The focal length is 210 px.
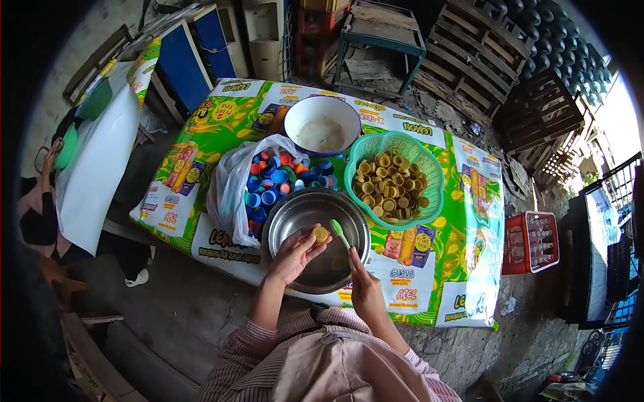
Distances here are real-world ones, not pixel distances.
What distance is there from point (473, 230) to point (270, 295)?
0.596 metres

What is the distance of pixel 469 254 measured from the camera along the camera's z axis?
51.7 cm

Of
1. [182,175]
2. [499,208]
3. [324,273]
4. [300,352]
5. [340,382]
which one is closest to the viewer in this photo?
[340,382]

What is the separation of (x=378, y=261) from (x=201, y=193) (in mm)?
532

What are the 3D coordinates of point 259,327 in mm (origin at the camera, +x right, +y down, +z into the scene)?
(-128, 202, 301)

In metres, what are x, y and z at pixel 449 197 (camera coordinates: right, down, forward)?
(0.364, -0.045, 0.576)

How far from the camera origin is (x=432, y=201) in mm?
496

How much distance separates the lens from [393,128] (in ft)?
2.044

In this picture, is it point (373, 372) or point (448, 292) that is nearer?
point (373, 372)

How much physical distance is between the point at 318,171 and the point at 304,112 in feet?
0.651

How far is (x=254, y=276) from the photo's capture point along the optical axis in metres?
0.466

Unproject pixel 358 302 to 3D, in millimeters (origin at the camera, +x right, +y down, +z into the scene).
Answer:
(44, 162, 342)

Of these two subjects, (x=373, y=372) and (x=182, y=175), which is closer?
(x=373, y=372)

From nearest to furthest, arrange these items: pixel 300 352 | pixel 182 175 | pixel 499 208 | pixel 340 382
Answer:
pixel 340 382 < pixel 300 352 < pixel 182 175 < pixel 499 208

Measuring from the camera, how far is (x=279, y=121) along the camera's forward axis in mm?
592

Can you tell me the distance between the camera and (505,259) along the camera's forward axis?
69.4 centimetres

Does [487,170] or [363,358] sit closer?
[363,358]

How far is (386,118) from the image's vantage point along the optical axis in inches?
25.04

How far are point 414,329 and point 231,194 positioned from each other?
1.361 m

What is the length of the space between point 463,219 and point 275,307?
0.576 meters

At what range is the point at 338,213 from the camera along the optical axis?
0.495 m

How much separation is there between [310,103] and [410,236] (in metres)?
0.487

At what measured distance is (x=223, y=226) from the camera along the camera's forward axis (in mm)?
434
